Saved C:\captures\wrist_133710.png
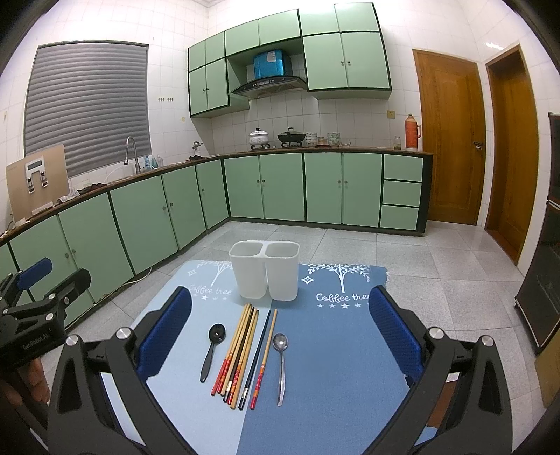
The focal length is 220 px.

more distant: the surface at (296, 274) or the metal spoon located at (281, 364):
surface at (296, 274)
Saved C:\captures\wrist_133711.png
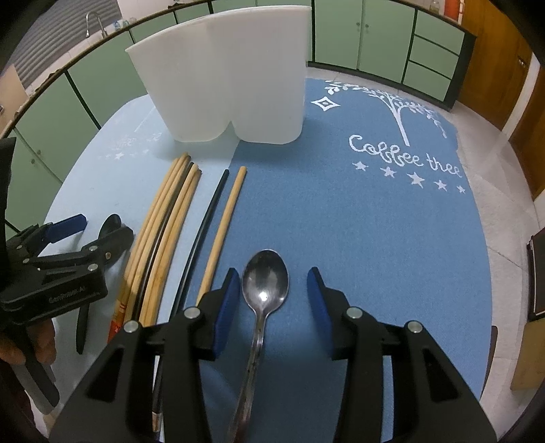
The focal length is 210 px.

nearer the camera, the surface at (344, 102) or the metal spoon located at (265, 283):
metal spoon located at (265, 283)
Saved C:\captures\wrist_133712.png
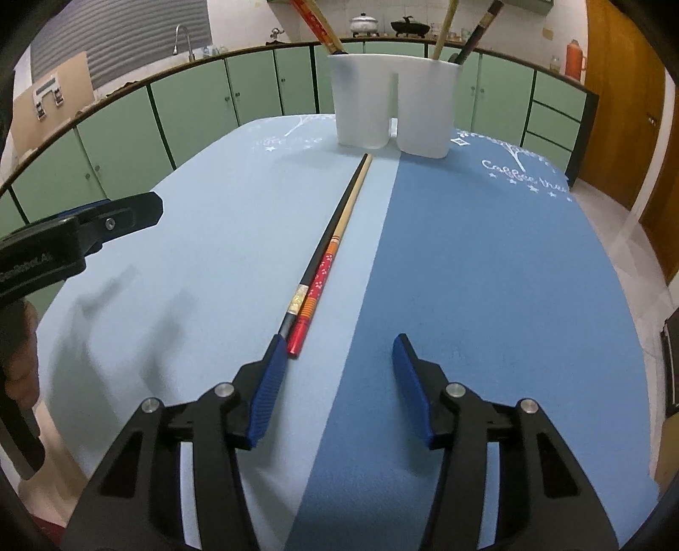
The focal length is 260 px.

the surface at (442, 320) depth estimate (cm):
13.5
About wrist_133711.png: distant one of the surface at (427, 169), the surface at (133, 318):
surface at (427, 169)
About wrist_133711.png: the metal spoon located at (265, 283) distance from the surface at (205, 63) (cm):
16.1
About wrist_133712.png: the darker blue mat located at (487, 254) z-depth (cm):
16.7
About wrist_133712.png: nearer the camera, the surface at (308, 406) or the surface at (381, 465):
surface at (381, 465)
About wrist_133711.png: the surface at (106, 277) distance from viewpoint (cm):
13.3
